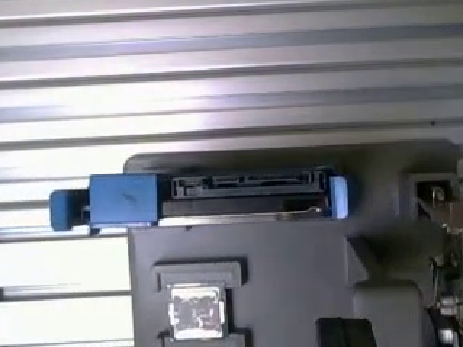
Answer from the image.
What depth does the camera see the small square silver processor at (196, 304) at (centimetres)? Round it. 36
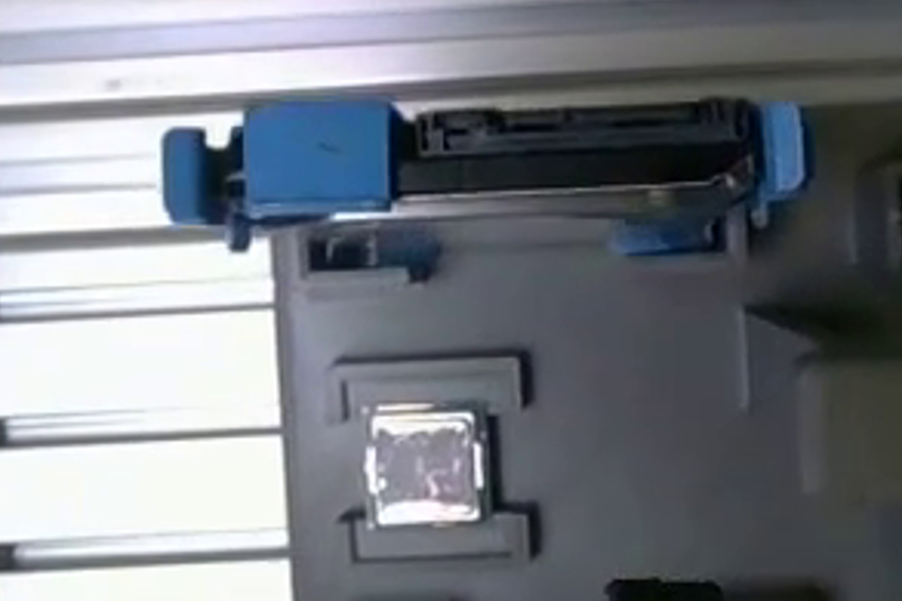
What depth does the camera see the small square silver processor at (423, 451) at (centimetres)? Round it. 36
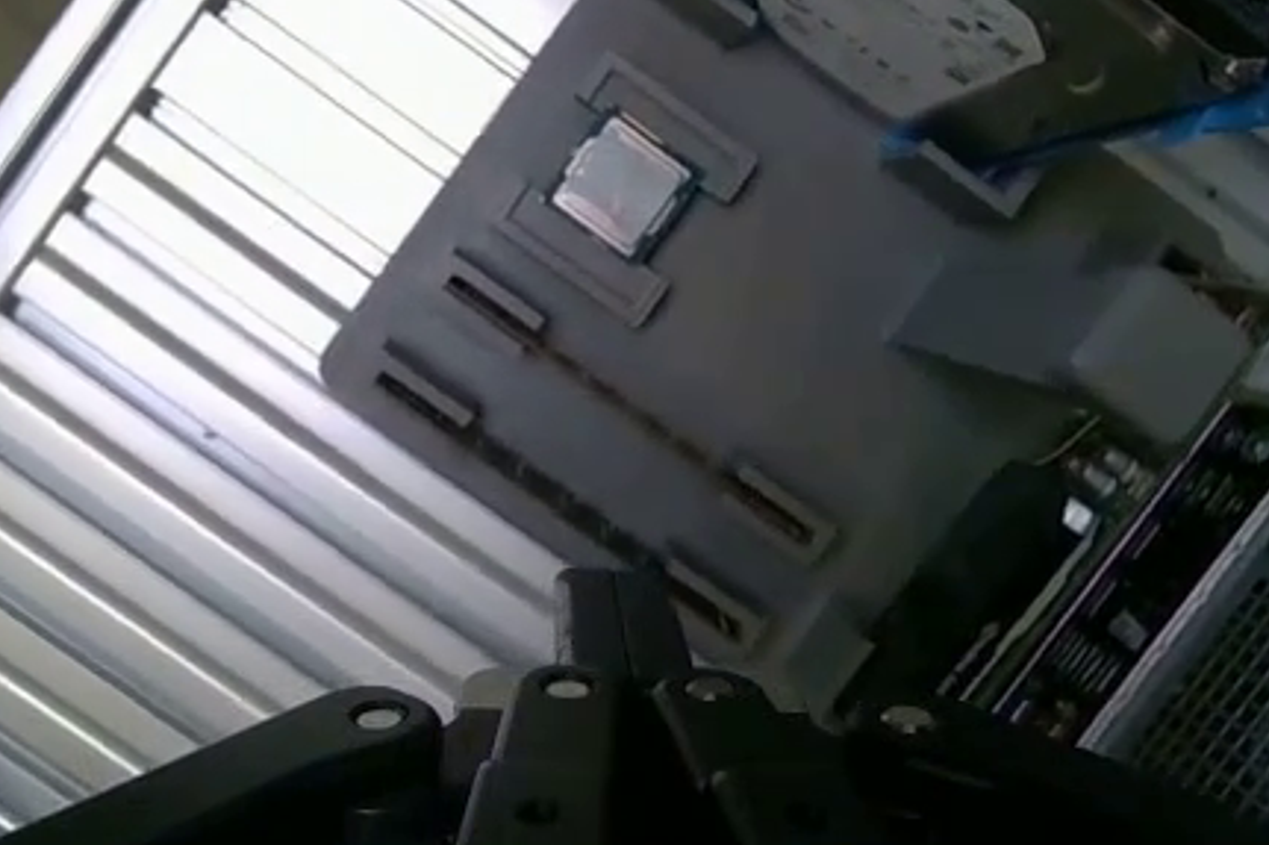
What depth does the camera see the square silver processor chip at (622, 189) at (centimetres)? Round it. 36
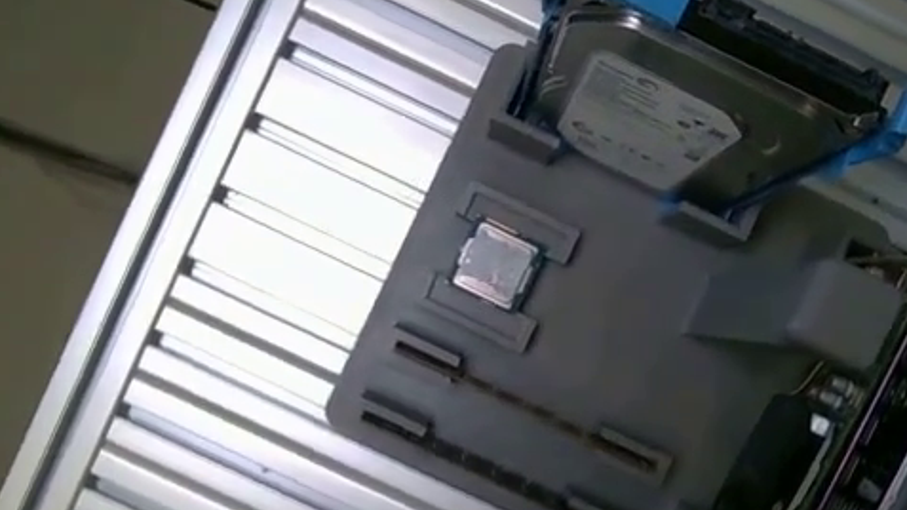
What depth does the camera see the square silver processor chip at (497, 263) at (centimetres)? Round it. 36
